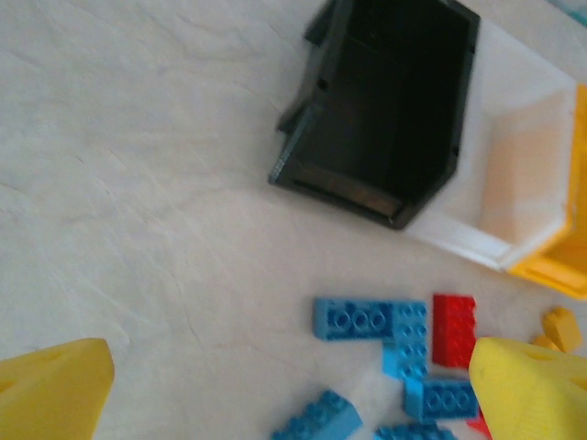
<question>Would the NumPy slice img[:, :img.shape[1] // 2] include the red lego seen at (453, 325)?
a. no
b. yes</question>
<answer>a</answer>
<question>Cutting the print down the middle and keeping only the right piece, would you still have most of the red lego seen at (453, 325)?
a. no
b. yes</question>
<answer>b</answer>
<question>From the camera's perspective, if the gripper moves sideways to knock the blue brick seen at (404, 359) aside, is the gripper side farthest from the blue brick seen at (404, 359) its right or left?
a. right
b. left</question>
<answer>b</answer>
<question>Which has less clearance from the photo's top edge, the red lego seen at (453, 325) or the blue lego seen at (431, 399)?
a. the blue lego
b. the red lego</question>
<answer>b</answer>
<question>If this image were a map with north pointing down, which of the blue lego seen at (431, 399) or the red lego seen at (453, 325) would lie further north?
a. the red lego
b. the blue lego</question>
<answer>b</answer>
